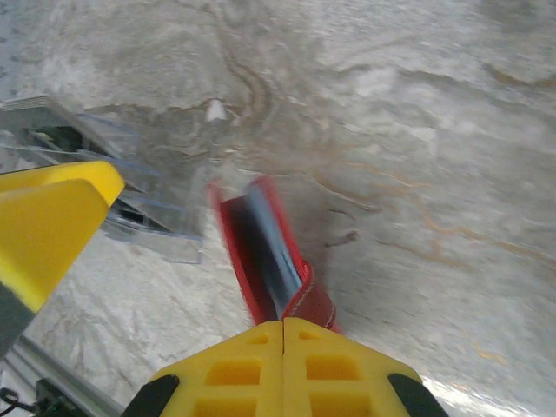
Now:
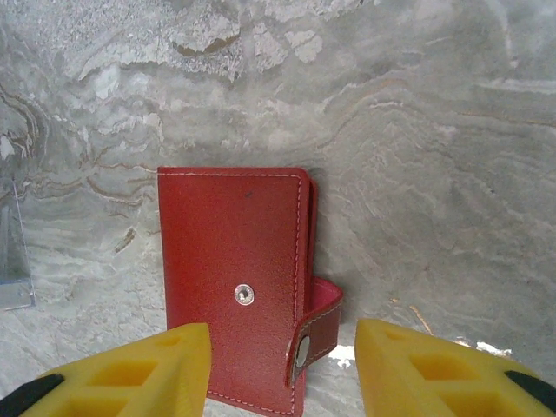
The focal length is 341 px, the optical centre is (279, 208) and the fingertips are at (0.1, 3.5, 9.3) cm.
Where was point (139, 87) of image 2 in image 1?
[419, 97]
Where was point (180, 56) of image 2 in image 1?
[491, 80]
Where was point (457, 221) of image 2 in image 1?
out of view
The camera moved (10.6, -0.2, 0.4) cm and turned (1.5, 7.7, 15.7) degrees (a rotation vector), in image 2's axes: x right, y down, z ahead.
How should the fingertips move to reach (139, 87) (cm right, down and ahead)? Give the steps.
In image 1: (419, 97)
Lens distortion: small
With the camera's turn undone = (419, 97) rotated by (-1.5, -7.7, -15.7) degrees = (336, 85)
Disparity in x = 336 - 139 = 197 px
Pixels from centre = 336 - 279 = 57 px
Depth = (focal length * move right - pixels from centre * move ahead) / disparity = (341 * 10.6 - 57 * 0.4) / 197 = (3614.6 - 22.8) / 197 = 3591.8 / 197 = 18.2 cm
Right of the camera = (x - centre x) * depth / focal length = (139 - 279) * 18.2 / 341 = -7.5 cm
Down from the camera = (y - centre y) * depth / focal length = (87 - 208) * 18.2 / 341 = -6.5 cm
From the fingertips = (right, down, depth) - fingertips = (-7.5, -6.5, 18.2) - (0.1, 3.5, 9.3) = (-7.6, -10.0, 8.9) cm
Would the fingertips close on that exact spot? no
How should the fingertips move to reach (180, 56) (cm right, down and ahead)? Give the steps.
In image 1: (491, 80)
Lens distortion: small
With the camera's turn undone = (491, 80) rotated by (-1.5, -7.7, -15.7) degrees = (394, 55)
Disparity in x = 394 - 180 = 214 px
Pixels from centre = 394 - 279 = 115 px
Depth = (focal length * move right - pixels from centre * move ahead) / disparity = (341 * 10.6 - 115 * 0.4) / 214 = (3614.6 - 46) / 214 = 3568.6 / 214 = 16.7 cm
Right of the camera = (x - centre x) * depth / focal length = (180 - 279) * 16.7 / 341 = -4.8 cm
Down from the camera = (y - centre y) * depth / focal length = (56 - 208) * 16.7 / 341 = -7.4 cm
From the fingertips = (right, down, depth) - fingertips = (-4.8, -7.4, 16.7) - (0.1, 3.5, 9.3) = (-4.9, -10.9, 7.4) cm
Would the fingertips close on that exact spot? no
